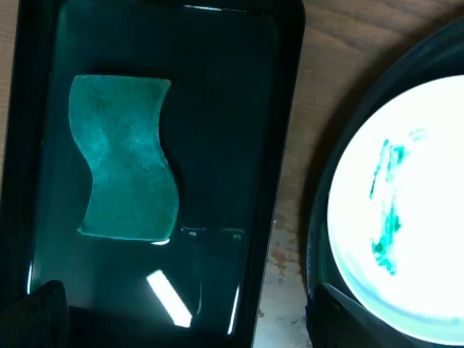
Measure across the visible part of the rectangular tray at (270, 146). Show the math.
Actual size ≈ 19.7 cm
Opposite edges: (4, 156), (277, 183)
Apparent size = sqrt((277 - 4)^2 + (183 - 156)^2) = 274 px
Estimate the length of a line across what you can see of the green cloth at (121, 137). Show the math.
Actual size ≈ 11.6 cm
Opposite edges: (117, 75), (129, 239)
Apparent size = sqrt((129 - 117)^2 + (239 - 75)^2) = 164 px
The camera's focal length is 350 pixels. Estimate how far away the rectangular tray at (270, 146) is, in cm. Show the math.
Depth = focal length * actual size / apparent size = 350 * 19.7 / 274 = 25.2 cm
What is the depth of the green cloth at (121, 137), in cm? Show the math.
Depth = focal length * actual size / apparent size = 350 * 11.6 / 164 = 24.8 cm
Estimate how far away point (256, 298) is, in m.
0.249
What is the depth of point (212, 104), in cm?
26.5
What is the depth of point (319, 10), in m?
0.259
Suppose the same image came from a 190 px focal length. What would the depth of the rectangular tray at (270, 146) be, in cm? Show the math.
Depth = focal length * actual size / apparent size = 190 * 19.7 / 274 = 13.7 cm
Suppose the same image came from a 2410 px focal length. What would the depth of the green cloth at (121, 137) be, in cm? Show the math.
Depth = focal length * actual size / apparent size = 2410 * 11.6 / 164 = 170.5 cm
